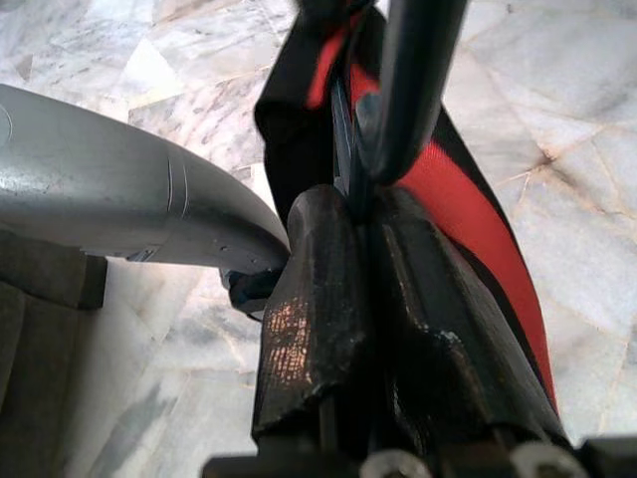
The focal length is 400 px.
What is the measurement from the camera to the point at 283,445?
6.4 cm

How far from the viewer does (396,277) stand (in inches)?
2.58

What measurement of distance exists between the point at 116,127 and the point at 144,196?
0.049 metres

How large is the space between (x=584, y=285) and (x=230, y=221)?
671 millimetres

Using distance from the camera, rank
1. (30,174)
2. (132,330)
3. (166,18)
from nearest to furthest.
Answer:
(30,174), (132,330), (166,18)

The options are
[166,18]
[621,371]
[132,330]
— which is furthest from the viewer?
[166,18]

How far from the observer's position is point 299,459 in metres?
0.061

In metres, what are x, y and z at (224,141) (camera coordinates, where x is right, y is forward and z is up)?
(-0.241, 1.018, 0.234)

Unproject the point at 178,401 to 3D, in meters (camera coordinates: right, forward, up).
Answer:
(-0.282, 0.800, -0.336)

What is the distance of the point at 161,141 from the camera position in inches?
11.35

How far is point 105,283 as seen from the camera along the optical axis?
0.931m

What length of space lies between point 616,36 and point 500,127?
0.340 m

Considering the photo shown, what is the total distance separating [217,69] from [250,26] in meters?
0.176

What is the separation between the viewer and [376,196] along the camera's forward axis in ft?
0.262

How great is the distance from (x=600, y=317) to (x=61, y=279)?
1025 mm

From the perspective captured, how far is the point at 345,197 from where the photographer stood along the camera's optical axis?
8.3 cm

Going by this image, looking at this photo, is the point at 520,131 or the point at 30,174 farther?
the point at 520,131

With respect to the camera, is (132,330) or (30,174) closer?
(30,174)

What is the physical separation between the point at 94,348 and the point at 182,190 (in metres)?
0.769

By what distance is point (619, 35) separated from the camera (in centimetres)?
89.3

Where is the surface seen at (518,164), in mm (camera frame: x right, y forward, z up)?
(413, 831, 144)

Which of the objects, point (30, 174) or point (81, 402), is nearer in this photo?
point (30, 174)

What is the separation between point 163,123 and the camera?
109.3 cm
